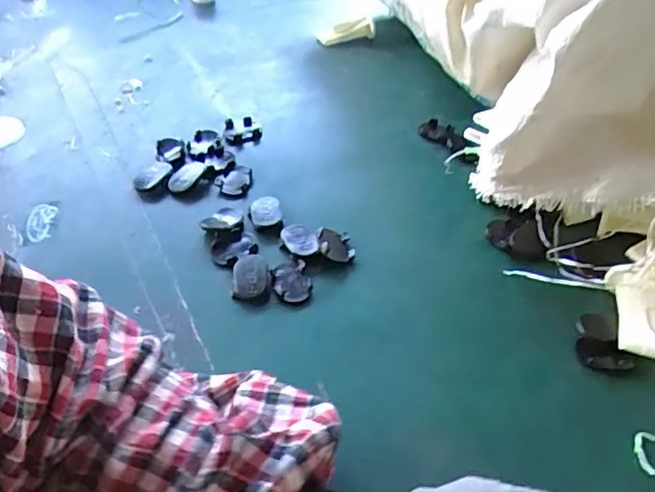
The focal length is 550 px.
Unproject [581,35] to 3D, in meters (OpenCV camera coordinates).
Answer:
(0.168, -0.139, 0.365)

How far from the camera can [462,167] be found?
1.895ft

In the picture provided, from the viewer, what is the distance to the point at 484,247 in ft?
1.66

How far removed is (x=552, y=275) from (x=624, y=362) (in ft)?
0.29

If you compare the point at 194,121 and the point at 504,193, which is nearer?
the point at 504,193

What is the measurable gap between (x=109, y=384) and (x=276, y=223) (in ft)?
0.81

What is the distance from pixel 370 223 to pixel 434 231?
0.201ft

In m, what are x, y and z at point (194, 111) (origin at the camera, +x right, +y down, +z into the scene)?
(-0.160, -0.163, 0.663)

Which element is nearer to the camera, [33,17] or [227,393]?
[227,393]

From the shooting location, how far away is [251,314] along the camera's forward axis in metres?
0.45

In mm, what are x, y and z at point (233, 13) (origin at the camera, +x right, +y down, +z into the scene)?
(-151, -375, 887)

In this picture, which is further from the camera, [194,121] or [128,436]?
[194,121]

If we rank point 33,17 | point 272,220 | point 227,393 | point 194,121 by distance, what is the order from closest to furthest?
point 227,393
point 272,220
point 194,121
point 33,17

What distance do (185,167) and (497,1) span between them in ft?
1.09

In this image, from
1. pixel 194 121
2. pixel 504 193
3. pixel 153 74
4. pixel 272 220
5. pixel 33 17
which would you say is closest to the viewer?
pixel 504 193

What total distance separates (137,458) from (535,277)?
0.34 meters

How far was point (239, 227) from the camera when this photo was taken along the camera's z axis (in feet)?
1.65

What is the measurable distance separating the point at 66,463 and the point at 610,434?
1.135 ft

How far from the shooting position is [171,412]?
32.1 cm

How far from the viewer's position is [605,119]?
43.8 cm

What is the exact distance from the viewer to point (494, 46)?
468 mm

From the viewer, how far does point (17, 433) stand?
0.833 ft

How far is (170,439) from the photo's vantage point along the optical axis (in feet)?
1.01
